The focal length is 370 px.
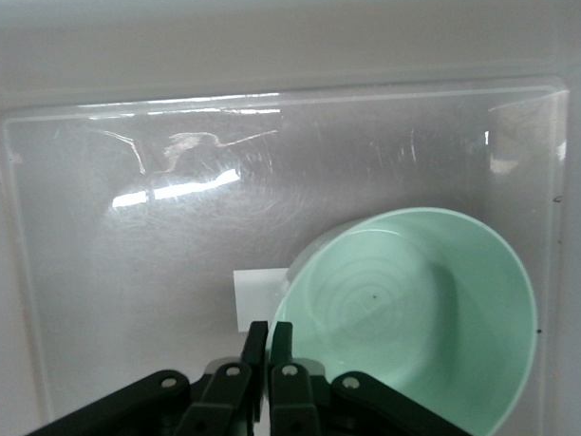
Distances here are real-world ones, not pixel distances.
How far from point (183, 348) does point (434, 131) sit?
0.181 m

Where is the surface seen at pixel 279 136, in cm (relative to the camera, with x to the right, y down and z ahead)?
(-0.6, -4.2, 19.0)

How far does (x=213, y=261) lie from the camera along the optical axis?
20.1cm

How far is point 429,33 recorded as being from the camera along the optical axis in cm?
17.9

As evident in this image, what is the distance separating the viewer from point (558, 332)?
0.200 metres

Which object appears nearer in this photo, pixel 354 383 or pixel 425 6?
pixel 354 383

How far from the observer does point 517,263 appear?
150 mm

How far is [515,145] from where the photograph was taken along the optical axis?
188 millimetres

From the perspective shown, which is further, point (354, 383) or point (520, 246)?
point (520, 246)

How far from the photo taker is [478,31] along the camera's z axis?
7.00 inches

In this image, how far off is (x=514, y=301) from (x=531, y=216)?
5.8cm

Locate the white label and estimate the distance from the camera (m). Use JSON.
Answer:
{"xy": [254, 301], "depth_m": 0.204}

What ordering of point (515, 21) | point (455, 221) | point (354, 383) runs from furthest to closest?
point (515, 21), point (455, 221), point (354, 383)

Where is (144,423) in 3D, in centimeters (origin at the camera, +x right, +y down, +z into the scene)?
(-4.0, 5.7, 10.1)

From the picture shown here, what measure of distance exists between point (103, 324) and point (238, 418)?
0.143 meters

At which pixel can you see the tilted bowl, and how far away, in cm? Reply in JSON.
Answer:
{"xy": [414, 319], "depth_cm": 19.6}

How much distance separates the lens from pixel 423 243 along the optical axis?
0.185 m

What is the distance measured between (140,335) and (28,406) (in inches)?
2.96

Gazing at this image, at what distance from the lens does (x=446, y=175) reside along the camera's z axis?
0.191 metres
